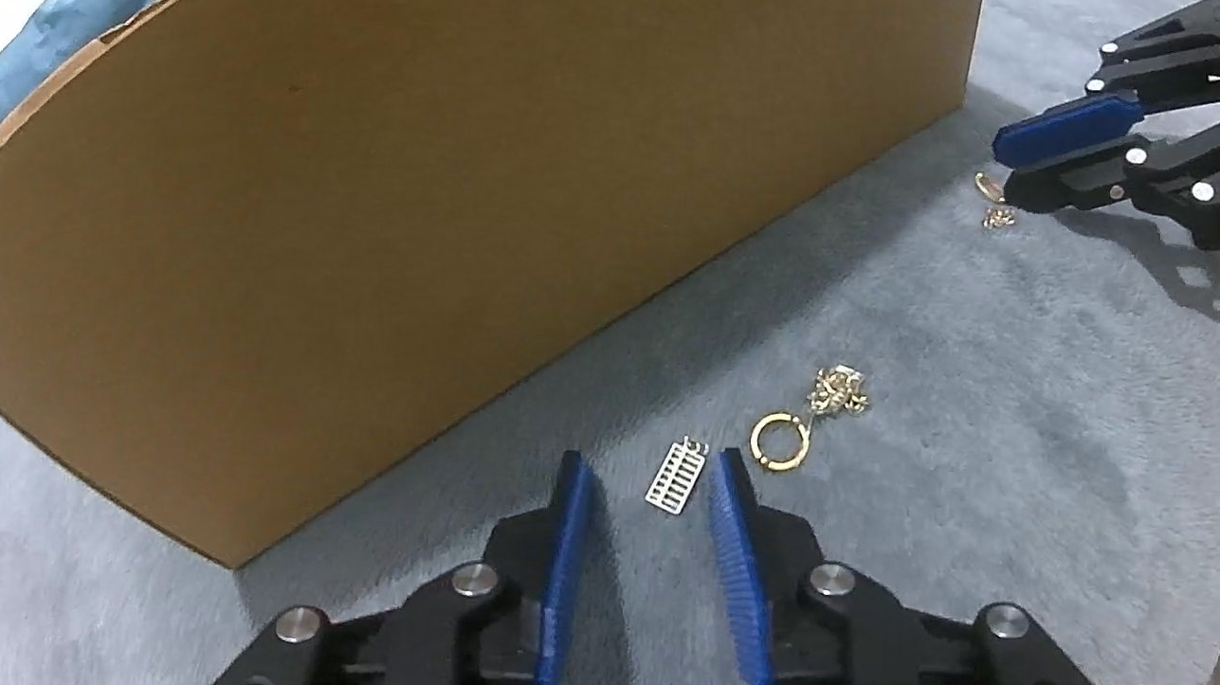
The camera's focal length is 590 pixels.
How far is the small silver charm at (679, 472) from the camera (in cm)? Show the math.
Actual size ≈ 1.7 cm
Endpoints: (660, 510), (696, 440)
Size in pixels = √((696 - 660)² + (510 - 440)²) = 79 px
Distance = focal length · actual size / size in pixels = 590 · 1.7 / 79 = 12.7 cm
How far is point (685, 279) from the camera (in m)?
0.15
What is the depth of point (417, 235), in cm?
9.5
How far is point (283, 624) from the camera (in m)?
0.06
